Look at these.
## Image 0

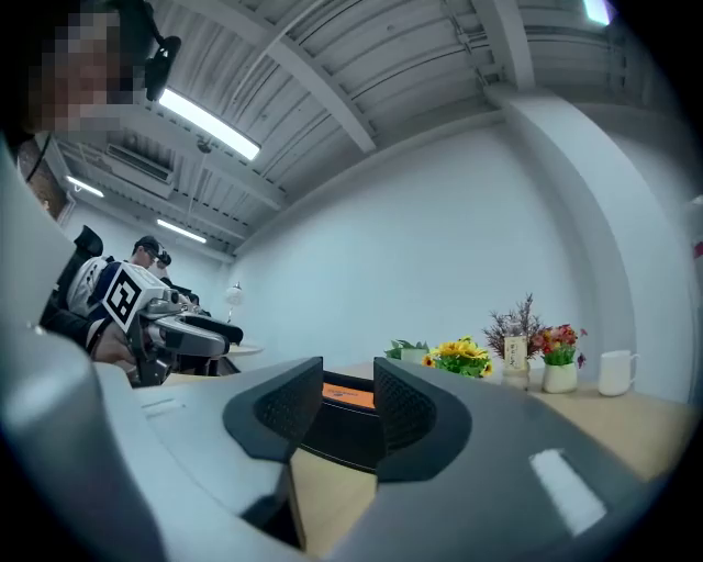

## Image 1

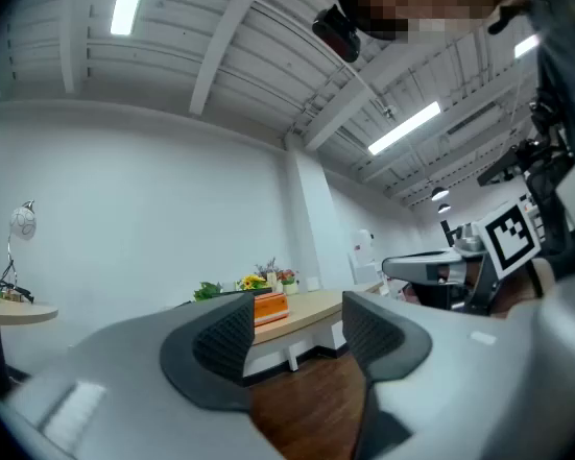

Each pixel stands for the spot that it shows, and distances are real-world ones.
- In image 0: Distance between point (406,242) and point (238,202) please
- 3.20 m
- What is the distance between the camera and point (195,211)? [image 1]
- 1.29 m
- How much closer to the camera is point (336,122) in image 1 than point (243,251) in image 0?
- 1.76 m
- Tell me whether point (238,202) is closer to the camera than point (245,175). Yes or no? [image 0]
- no
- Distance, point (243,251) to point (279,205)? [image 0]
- 1.89 m
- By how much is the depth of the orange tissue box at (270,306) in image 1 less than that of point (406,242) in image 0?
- 0.68 m
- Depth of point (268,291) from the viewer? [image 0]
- 2.12 m
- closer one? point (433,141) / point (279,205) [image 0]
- point (433,141)
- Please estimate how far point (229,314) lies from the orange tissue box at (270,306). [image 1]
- 0.39 m
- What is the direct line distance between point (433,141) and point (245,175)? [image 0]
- 2.41 m
